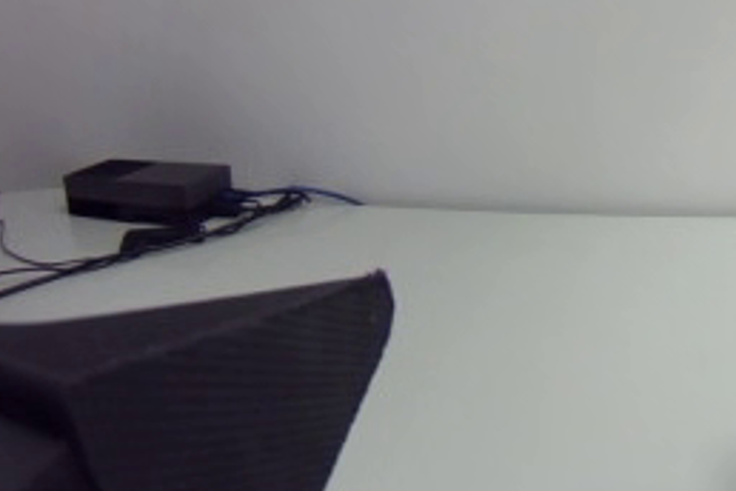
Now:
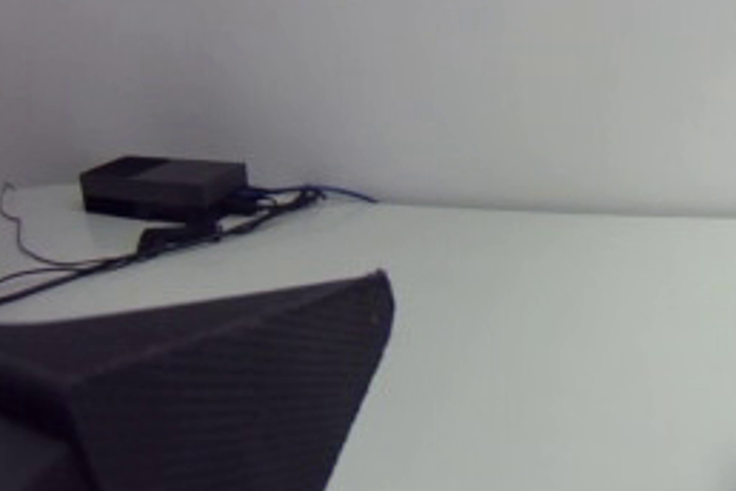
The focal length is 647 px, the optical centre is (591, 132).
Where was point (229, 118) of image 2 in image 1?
[215, 121]
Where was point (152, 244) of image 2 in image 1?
[135, 244]
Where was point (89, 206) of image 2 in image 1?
[73, 209]
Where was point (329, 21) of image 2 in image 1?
[315, 22]
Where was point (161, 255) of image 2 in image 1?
[144, 255]
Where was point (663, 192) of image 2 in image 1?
[651, 192]
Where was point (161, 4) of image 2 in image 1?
[147, 6]
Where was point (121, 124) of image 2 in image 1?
[107, 128]
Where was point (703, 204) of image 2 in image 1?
[692, 203]
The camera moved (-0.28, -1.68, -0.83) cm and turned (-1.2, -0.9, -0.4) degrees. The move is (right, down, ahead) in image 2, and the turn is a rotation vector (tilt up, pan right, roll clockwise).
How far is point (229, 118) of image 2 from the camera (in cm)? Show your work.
Same point in image 1: (215, 121)
Lens distortion: too large to triangulate
Depth: about 83.5 cm
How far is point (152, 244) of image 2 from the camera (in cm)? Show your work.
Same point in image 1: (135, 244)
Lens distortion: too large to triangulate
Depth: about 61.3 cm
